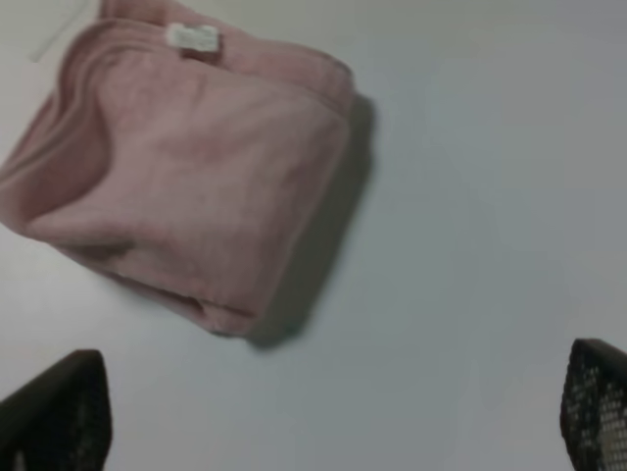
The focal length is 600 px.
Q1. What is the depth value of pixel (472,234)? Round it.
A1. 38 cm

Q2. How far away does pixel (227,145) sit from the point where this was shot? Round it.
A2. 35 cm

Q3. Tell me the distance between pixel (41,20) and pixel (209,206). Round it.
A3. 24 cm

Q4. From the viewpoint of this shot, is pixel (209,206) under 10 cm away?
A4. no

